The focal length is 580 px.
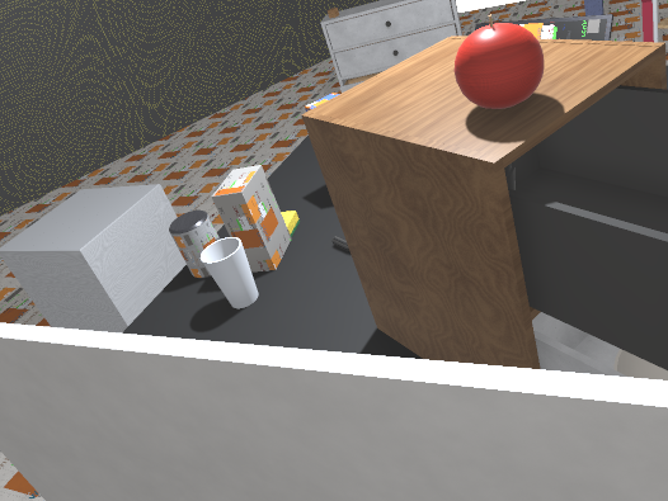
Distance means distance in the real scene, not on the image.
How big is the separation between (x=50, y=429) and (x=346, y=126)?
519mm

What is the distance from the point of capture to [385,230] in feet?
2.129

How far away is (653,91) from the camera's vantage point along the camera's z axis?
537 millimetres

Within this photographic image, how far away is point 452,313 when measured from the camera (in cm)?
62.9

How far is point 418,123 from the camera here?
542mm

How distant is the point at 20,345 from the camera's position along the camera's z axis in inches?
24.82

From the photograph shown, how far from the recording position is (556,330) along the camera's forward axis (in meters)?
0.646

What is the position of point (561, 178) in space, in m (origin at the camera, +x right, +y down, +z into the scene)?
(0.280, -0.088, 0.683)

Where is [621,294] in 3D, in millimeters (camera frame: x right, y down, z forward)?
(218, 34, 428)

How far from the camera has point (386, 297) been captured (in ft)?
2.464

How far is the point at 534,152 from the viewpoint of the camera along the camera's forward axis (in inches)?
27.69

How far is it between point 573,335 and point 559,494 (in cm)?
28.6

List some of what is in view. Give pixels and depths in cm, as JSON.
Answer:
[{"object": "can", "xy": [193, 239], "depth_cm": 105.1}, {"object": "cup", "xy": [231, 270], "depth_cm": 93.7}, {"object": "box", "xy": [253, 217], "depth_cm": 99.1}]
